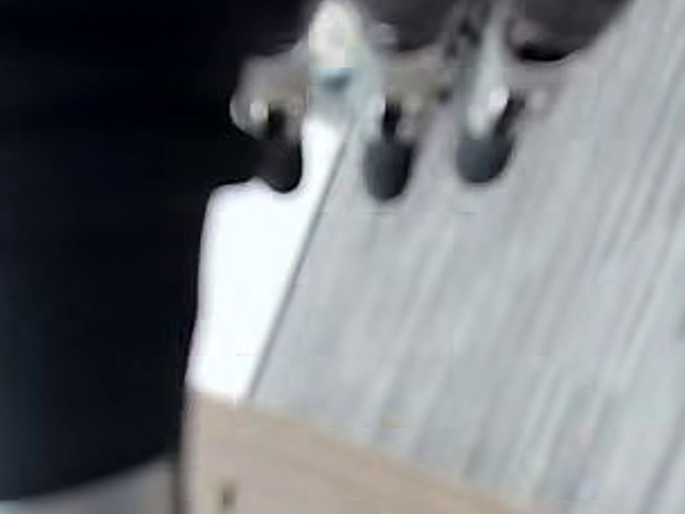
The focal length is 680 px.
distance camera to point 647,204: 131.3 cm.
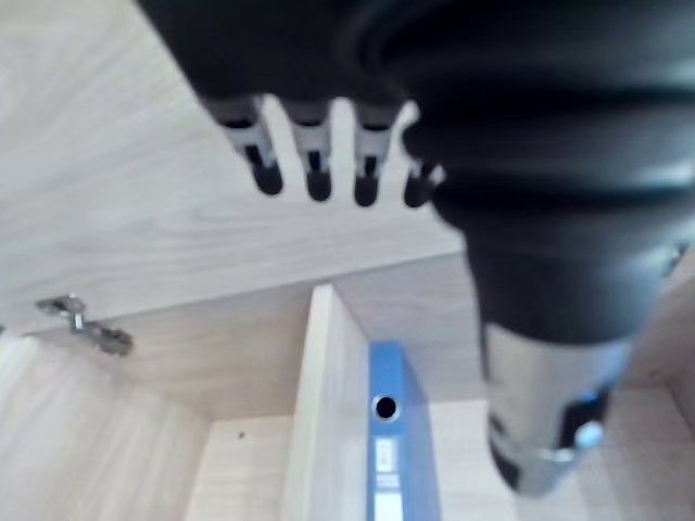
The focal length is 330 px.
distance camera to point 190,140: 19.7 cm.
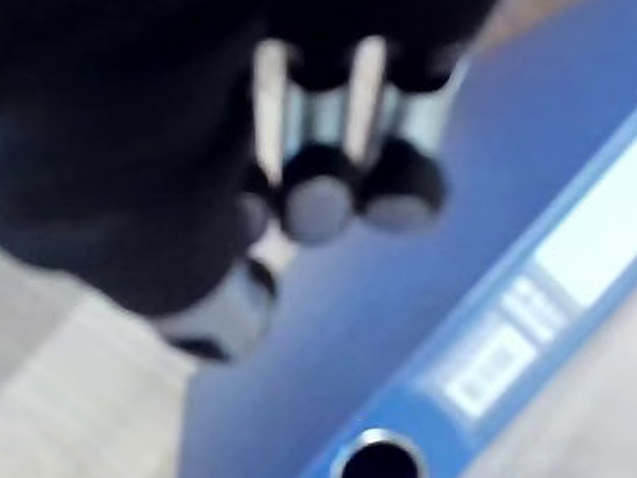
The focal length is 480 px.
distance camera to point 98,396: 34.7 cm.
